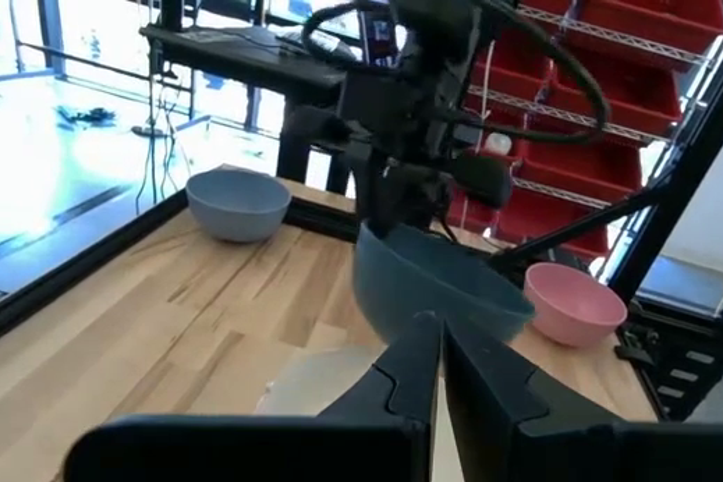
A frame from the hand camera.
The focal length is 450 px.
Input: Should a centred tool travel towards or away from the left side of the frame to grab the grey-blue bowl at [233, 218]? Format: JSON
Output: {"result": "towards"}
Input: To get the grey-blue bowl at [233, 218] out of the picture by the shortest sideways route, do I slide it left or right? Format: JSON
Output: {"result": "left"}
